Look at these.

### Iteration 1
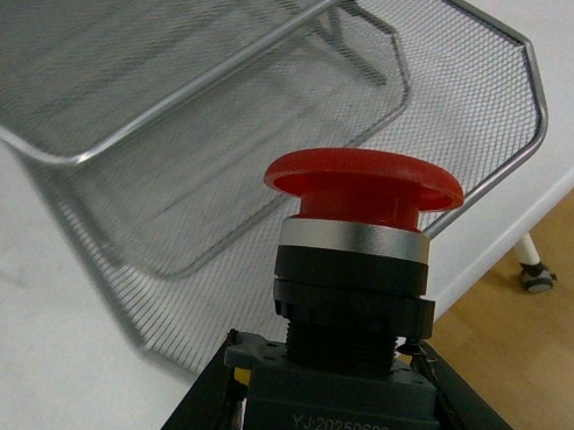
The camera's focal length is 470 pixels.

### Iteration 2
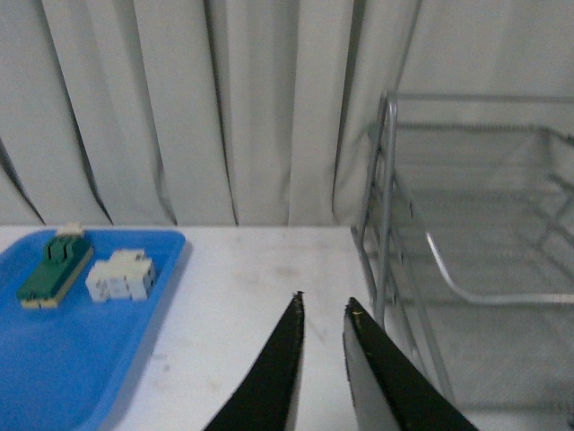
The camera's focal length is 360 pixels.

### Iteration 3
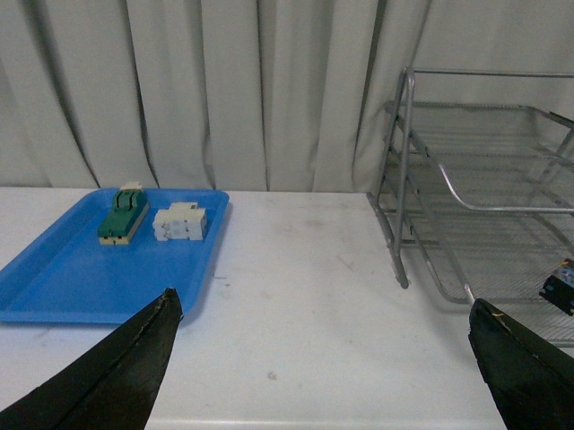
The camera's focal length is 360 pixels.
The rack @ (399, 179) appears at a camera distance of 510 mm.
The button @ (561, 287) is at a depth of 349 mm.
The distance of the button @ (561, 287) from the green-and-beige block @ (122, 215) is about 597 mm.
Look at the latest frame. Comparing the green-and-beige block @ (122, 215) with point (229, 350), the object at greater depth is the green-and-beige block @ (122, 215).
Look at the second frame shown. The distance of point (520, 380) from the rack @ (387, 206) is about 228 mm.
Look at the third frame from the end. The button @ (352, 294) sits 77 mm from the camera.
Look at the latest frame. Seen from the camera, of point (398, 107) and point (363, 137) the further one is point (363, 137).
